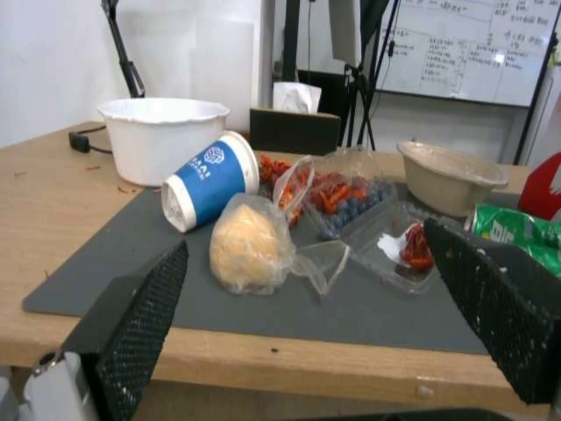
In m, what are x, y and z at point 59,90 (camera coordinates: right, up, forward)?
(-0.619, 0.260, 0.797)

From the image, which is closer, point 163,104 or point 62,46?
point 163,104

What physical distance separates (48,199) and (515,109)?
11.359 ft

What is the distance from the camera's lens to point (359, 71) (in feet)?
6.164

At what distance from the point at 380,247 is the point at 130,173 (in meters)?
0.409

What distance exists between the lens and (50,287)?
0.904ft

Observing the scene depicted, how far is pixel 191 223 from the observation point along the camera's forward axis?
368 millimetres

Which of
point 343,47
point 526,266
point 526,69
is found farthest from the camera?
point 526,69

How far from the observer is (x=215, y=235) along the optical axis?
301 mm

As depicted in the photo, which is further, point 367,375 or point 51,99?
point 51,99

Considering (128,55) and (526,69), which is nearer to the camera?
(128,55)

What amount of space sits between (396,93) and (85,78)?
2.312 metres

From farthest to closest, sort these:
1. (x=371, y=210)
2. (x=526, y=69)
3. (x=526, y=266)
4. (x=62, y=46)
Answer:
(x=526, y=69) > (x=62, y=46) > (x=371, y=210) > (x=526, y=266)

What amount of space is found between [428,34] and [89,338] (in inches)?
109.32

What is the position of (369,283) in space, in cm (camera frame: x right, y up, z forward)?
(10.2, -6.0, 32.3)

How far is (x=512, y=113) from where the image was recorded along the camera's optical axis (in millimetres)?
2658

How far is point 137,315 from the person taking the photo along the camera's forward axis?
0.079 metres

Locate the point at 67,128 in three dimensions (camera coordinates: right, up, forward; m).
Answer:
(-0.560, 0.168, 0.747)

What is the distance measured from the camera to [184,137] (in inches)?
18.25

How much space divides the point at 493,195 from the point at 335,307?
0.532 metres

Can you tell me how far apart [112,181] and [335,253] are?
413 millimetres

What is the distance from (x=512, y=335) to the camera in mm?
75

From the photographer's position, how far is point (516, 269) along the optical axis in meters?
0.079
